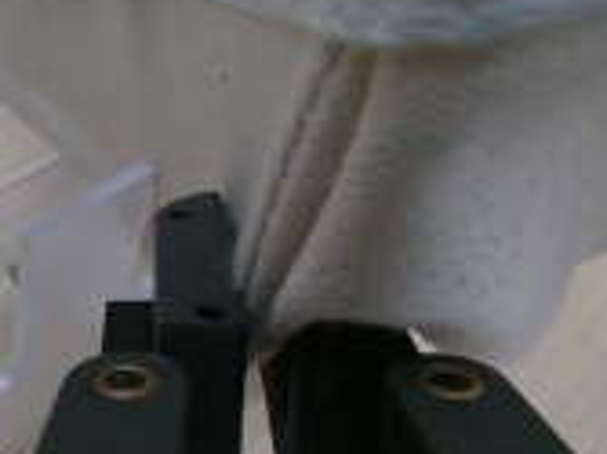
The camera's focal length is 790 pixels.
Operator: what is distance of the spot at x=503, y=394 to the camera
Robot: Roughly 7.8 cm
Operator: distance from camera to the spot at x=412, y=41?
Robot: Roughly 7.6 cm
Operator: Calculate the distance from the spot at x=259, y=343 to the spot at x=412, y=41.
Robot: Roughly 4.1 cm
